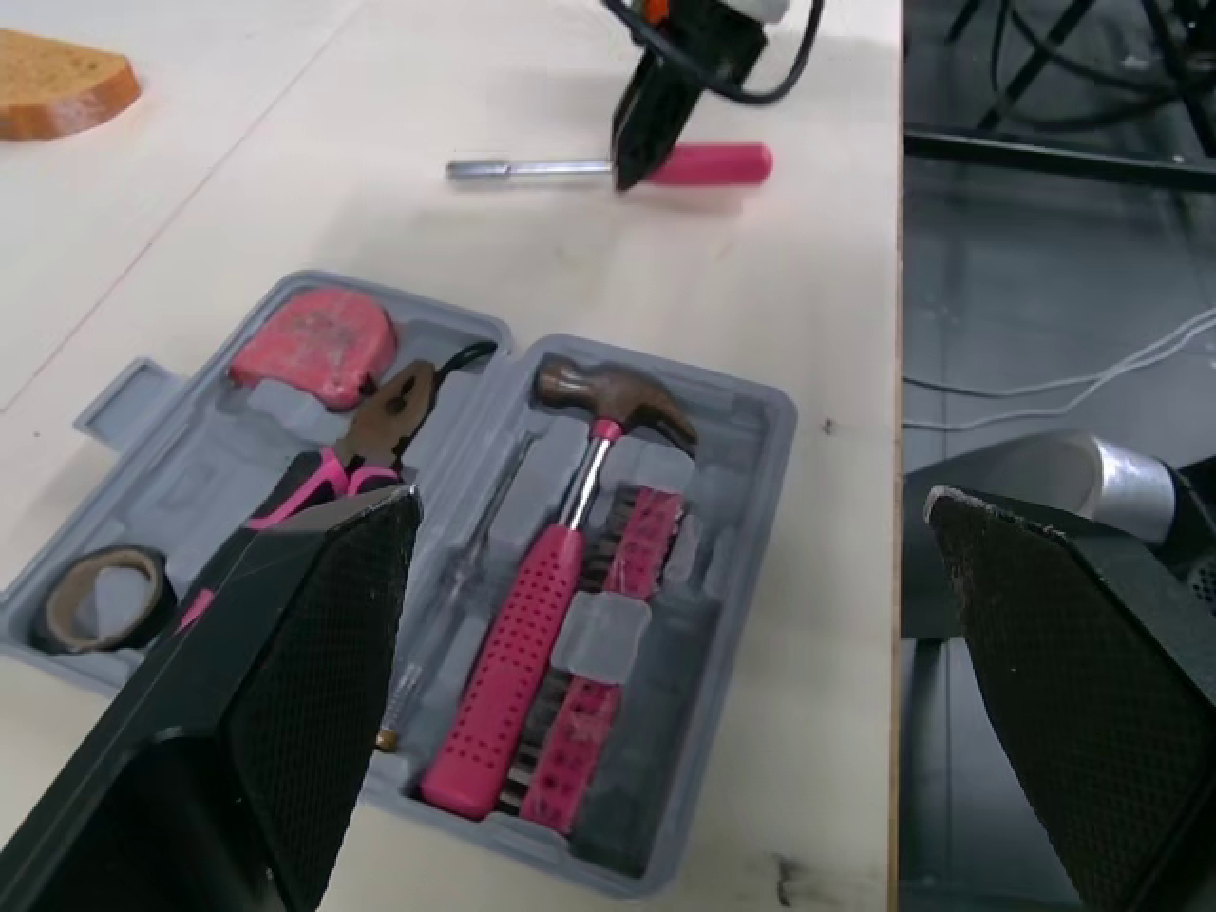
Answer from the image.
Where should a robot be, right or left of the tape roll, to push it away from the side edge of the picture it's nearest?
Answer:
Left
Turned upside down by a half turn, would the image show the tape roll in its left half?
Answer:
No
